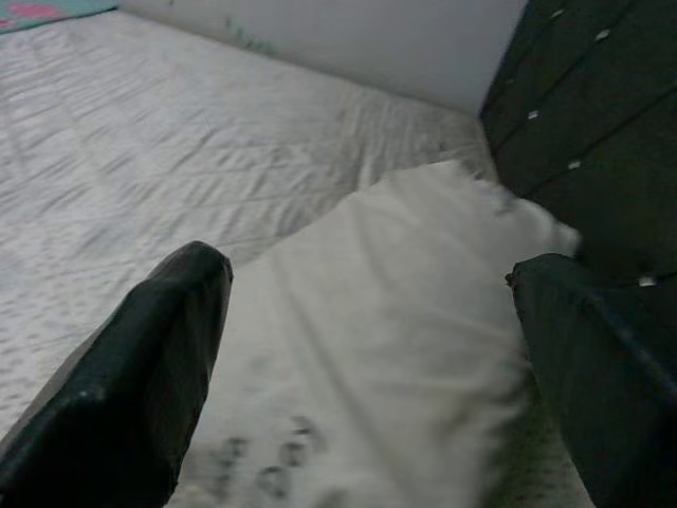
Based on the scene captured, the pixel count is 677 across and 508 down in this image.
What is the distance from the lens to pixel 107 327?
6.6 cm

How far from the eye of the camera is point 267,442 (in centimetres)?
32.5

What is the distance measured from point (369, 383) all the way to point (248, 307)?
133 millimetres

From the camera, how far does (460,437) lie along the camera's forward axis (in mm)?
336

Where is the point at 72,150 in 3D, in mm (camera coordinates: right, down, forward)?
(-458, -171, 736)

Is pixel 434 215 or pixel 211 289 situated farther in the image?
pixel 434 215

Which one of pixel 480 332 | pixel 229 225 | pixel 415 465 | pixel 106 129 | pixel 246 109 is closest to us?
pixel 415 465

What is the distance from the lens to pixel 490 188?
650mm

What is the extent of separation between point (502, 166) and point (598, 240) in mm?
463

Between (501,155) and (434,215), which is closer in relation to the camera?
(434,215)

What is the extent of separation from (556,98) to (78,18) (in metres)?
1.276

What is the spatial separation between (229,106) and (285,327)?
2.599 ft

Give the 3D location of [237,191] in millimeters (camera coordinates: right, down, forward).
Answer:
(-181, -105, 760)

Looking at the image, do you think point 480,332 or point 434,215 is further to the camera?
point 434,215

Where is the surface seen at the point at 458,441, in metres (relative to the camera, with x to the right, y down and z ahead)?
(0.091, 0.147, 0.334)

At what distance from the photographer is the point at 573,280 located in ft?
0.268

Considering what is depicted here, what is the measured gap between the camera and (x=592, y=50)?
755 millimetres

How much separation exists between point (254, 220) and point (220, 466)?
0.434m

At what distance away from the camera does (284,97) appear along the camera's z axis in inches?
44.52

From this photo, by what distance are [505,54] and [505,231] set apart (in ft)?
3.012

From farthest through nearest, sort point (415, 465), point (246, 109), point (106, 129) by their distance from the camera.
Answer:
point (246, 109)
point (106, 129)
point (415, 465)

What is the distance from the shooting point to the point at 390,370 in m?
0.352

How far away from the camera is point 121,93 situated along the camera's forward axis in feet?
3.071
